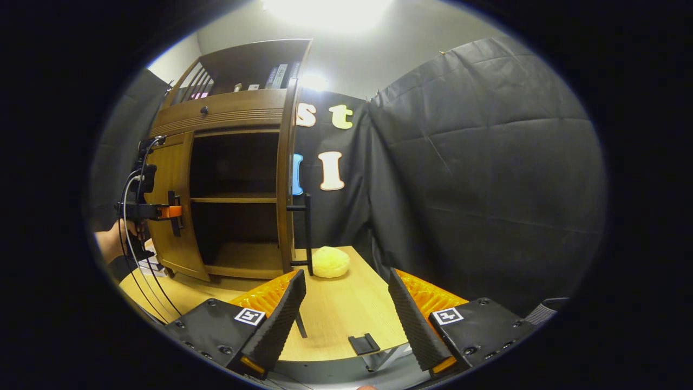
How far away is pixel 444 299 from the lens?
0.266 feet

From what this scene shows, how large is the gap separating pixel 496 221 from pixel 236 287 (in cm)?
92.6

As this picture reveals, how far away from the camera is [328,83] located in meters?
1.293

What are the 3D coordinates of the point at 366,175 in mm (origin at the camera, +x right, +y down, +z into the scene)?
(135, -201, 1269)

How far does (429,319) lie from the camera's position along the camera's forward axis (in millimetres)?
63

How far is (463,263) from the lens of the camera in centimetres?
51.8

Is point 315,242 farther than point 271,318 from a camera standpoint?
Yes

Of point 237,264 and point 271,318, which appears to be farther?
point 237,264

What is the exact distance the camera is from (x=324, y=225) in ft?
4.071

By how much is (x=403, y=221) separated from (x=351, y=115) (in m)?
1.071

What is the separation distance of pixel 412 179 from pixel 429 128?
0.297 metres

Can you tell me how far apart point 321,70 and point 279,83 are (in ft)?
3.856

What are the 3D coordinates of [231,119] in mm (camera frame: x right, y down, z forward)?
(-309, -240, 341)

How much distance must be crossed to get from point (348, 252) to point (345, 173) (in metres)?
0.658

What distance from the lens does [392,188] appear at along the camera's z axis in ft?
3.225

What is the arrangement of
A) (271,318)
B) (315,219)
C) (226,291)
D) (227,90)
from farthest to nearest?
(315,219), (227,90), (226,291), (271,318)

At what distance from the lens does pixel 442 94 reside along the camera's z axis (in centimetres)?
57.9

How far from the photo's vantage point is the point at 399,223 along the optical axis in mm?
925

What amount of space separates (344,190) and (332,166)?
0.217 meters

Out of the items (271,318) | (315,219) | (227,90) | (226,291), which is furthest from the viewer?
(315,219)

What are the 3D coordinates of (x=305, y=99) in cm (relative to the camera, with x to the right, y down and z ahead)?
(-35.8, -94.3, 120.0)

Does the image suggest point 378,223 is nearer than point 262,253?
No

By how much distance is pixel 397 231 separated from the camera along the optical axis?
92.5 cm
